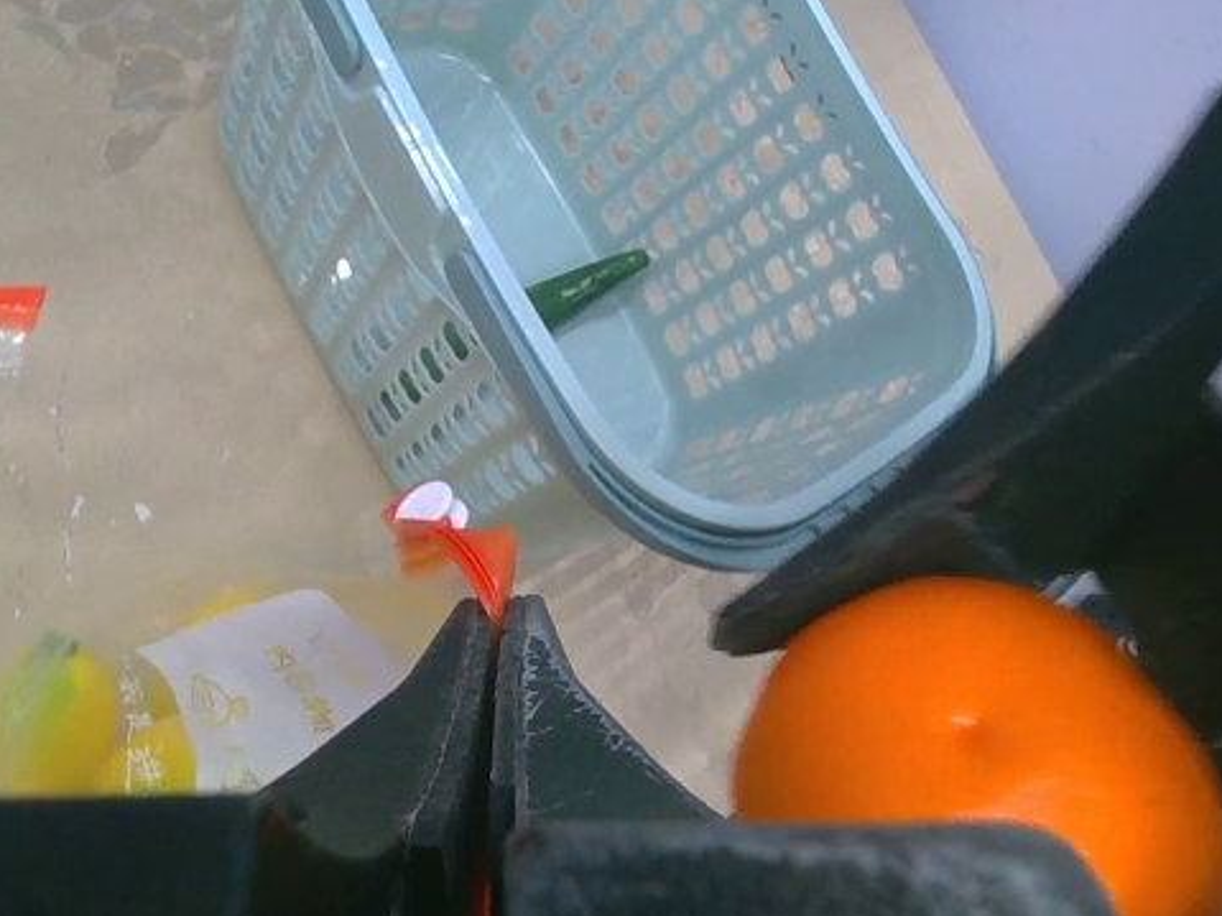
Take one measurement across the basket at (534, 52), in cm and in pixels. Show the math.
Real size ≈ 22.7 cm
Opposite edges: (301, 312), (823, 13)
Apparent size = √((823 − 301)² + (312 − 13)²) = 602 px
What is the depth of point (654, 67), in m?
0.42
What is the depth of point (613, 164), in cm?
46.0
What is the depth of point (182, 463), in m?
0.37
